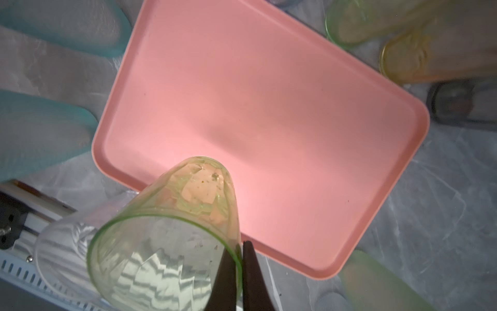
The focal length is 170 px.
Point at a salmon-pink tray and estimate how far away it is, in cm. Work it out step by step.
Location: (235, 87)
Edges: (124, 57), (390, 190)
Apparent size = √((390 - 124)² + (190 - 57)²) = 297 px
True size ≈ 38.5 cm
Distance from the camera = focal length · true size / apparent size = 170 · 38.5 / 297 = 22.0 cm
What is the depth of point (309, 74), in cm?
22.5
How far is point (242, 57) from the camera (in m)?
0.221
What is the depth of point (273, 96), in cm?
22.9
